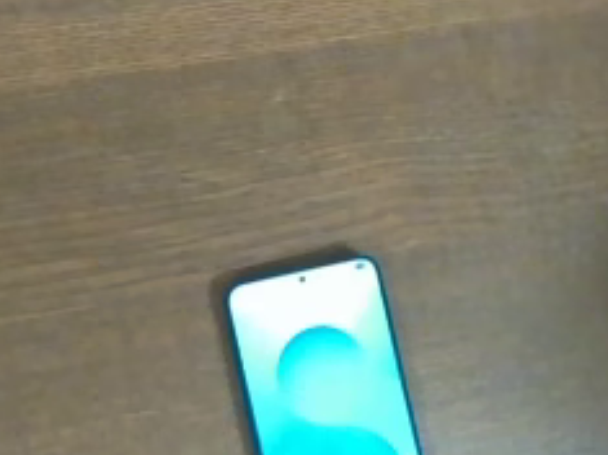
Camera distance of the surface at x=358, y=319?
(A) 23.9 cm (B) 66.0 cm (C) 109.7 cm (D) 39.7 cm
(D)
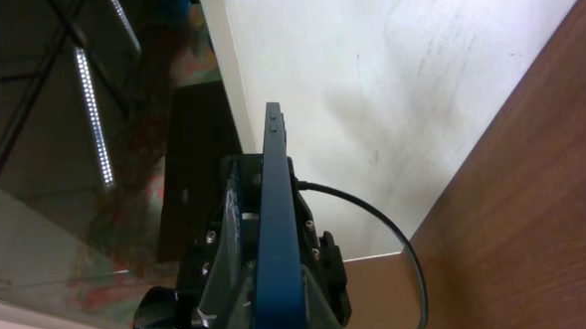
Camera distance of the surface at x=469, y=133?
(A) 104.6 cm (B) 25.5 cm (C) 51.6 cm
(C)
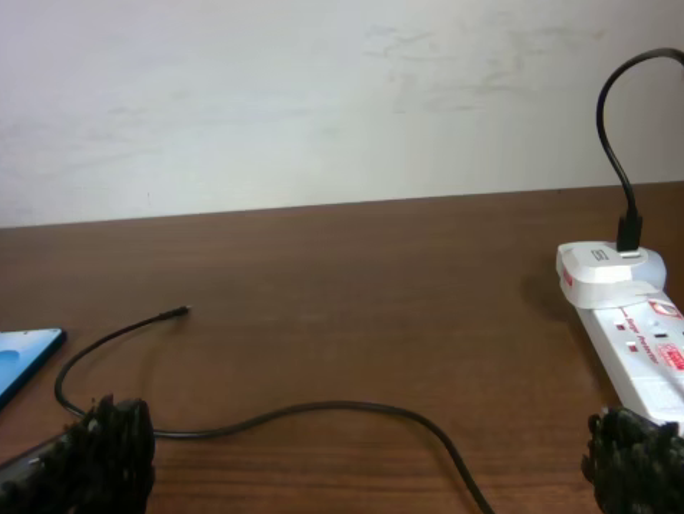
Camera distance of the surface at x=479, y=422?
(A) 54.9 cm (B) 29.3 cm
(B)
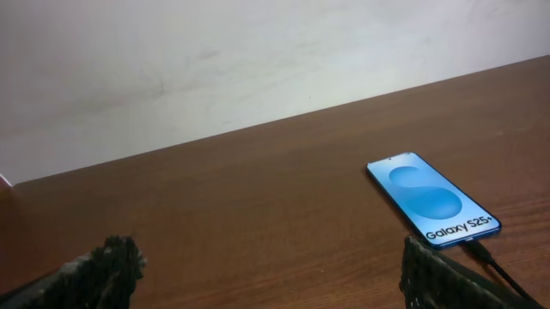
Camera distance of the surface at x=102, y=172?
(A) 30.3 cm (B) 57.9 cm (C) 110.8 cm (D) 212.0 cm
(B)
